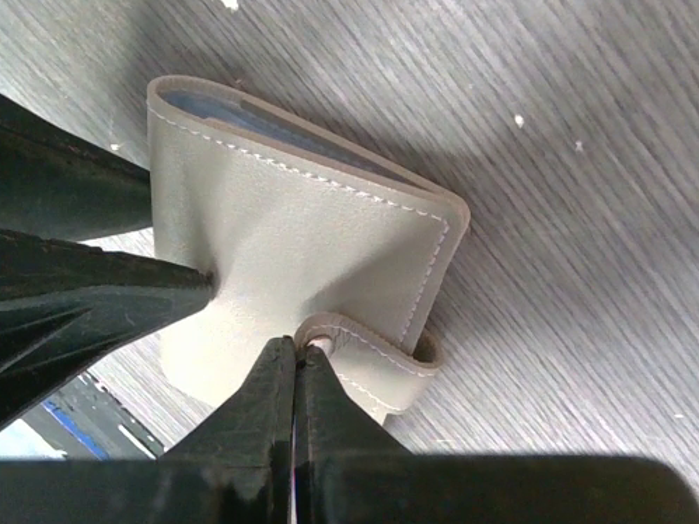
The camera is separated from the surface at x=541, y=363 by 0.149m.
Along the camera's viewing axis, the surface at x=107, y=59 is 0.151m out.
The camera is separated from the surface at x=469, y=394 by 0.166m.
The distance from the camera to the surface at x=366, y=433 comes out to 0.089m.
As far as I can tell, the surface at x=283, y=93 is 0.135m from the camera.
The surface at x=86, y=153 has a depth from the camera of 0.139m.
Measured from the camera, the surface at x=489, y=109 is 0.118m away.
